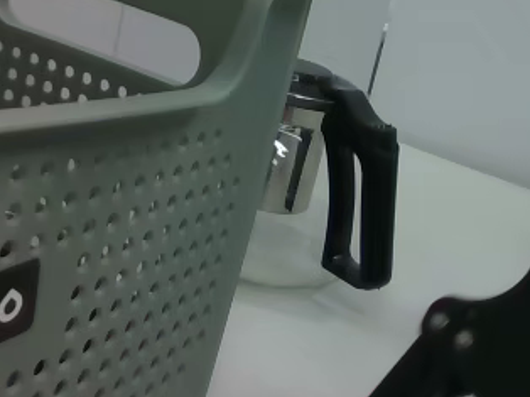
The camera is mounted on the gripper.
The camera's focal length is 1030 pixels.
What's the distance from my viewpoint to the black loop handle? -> approx. 55.5 cm
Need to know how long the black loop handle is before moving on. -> approx. 11.0 cm
